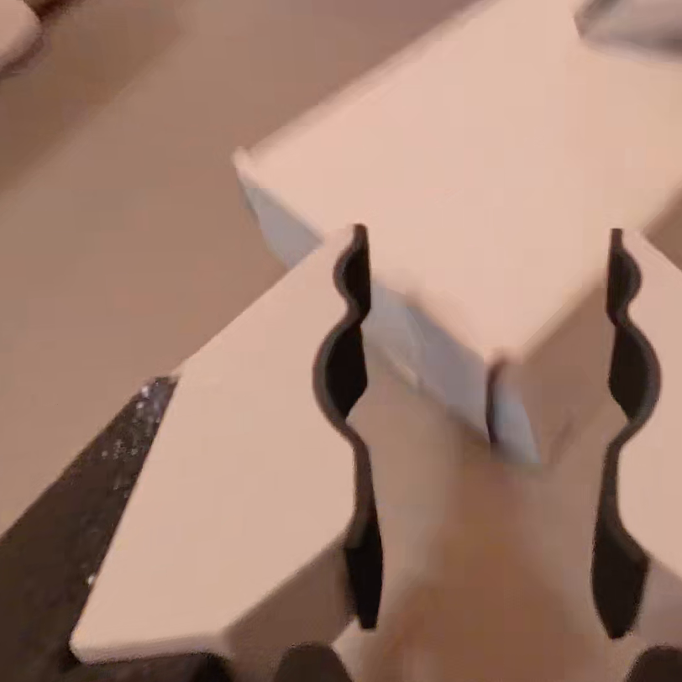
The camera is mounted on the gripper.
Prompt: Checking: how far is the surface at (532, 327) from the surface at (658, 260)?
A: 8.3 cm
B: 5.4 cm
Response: B

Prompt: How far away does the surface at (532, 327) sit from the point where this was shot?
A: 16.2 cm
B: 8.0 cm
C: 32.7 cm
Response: A

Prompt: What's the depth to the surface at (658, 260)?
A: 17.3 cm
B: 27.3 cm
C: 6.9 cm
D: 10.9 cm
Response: D

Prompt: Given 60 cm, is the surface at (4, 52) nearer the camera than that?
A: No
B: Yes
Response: B

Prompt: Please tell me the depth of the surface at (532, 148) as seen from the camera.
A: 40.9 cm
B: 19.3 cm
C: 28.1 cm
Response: B

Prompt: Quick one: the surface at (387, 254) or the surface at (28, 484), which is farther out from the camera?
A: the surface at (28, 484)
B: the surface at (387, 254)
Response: A

